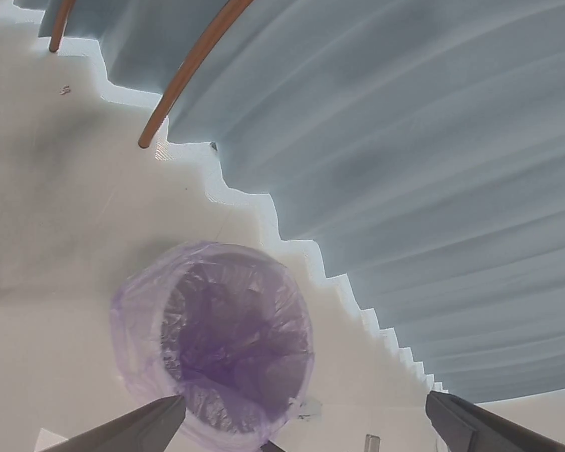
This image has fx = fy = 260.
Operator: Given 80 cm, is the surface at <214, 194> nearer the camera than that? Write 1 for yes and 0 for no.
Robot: 1
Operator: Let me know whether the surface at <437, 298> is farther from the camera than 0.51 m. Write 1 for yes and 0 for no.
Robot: 1
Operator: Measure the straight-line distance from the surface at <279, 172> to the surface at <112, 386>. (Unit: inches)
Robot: Around 21.6 in
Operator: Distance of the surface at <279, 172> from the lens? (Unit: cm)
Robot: Around 62.6 cm
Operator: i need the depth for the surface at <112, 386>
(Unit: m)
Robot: Around 0.322 m
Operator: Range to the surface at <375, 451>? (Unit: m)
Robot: Around 0.682 m
